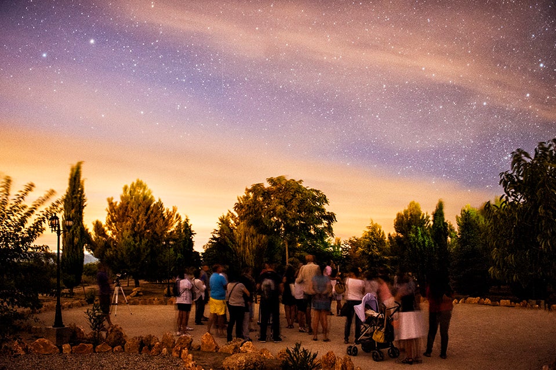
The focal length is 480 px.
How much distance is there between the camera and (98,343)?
472 inches

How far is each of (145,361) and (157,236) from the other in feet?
84.6

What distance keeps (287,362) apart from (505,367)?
4759 mm

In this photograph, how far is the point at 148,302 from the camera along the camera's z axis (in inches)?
960

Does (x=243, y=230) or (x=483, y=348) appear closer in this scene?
(x=483, y=348)

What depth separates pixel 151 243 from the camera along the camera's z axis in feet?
112

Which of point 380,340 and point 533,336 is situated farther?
point 533,336

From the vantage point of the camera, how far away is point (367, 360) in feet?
34.6

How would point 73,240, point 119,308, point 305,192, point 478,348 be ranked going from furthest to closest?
1. point 305,192
2. point 73,240
3. point 119,308
4. point 478,348

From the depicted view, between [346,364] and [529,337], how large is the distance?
7.58m

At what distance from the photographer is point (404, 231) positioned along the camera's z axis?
59094mm

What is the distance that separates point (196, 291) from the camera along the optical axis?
15281mm

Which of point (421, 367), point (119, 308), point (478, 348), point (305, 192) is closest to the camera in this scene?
point (421, 367)

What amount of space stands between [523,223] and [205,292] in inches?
396

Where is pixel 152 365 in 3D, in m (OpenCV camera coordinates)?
(-2.61, 3.74, 9.87)

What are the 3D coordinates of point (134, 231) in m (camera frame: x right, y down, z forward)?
(-10.29, 3.31, 34.19)

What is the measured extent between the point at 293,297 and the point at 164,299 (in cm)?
1204

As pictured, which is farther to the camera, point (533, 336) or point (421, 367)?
point (533, 336)

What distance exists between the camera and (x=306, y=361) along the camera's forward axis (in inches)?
331

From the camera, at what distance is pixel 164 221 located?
36438 mm

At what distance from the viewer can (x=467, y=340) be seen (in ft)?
42.9

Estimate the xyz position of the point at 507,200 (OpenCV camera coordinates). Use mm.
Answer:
(4688, 315, 9742)

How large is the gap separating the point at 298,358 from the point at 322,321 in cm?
448
